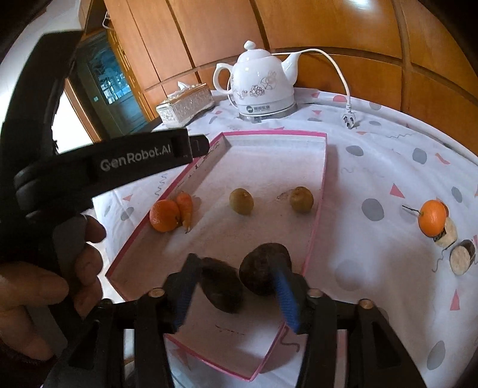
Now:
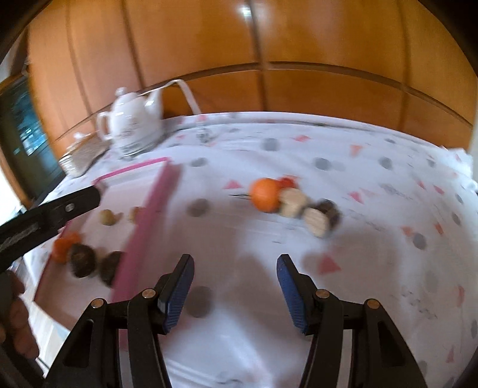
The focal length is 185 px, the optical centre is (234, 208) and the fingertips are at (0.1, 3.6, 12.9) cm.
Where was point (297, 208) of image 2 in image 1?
[452, 241]
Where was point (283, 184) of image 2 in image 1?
[446, 212]
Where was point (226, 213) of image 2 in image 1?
[397, 224]
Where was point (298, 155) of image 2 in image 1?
[440, 177]
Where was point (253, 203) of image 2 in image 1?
[418, 221]
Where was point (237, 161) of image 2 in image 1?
[394, 163]
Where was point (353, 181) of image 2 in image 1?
[476, 223]
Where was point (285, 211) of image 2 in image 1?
[442, 240]
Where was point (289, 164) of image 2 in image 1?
[436, 185]
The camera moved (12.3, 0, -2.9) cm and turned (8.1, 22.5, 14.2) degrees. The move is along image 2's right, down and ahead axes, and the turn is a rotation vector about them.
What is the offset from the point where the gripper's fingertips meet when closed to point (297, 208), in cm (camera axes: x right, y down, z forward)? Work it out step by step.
In image 1: (452, 241)
Lens distortion: too large to triangulate
Depth: about 19.7 cm
Right of the camera: about 7.1 cm
Down from the camera: about 0.0 cm
From the fingertips = (right, down, depth) - fingertips = (7.1, 0.0, 19.7) - (0.1, 3.6, 12.9) = (7.0, -3.6, 6.8) cm
Would the fingertips close on that exact spot? no
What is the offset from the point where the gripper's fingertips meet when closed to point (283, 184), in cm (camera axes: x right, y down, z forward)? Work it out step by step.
In image 1: (446, 212)
Lens distortion: too large to triangulate
Depth: about 22.4 cm
Right of the camera: about 6.2 cm
Down from the camera: about -3.0 cm
From the fingertips = (right, down, depth) - fingertips = (6.2, -3.0, 22.4) - (0.1, 3.6, 12.9) = (6.1, -6.6, 9.5) cm
Would the fingertips close on that exact spot? no
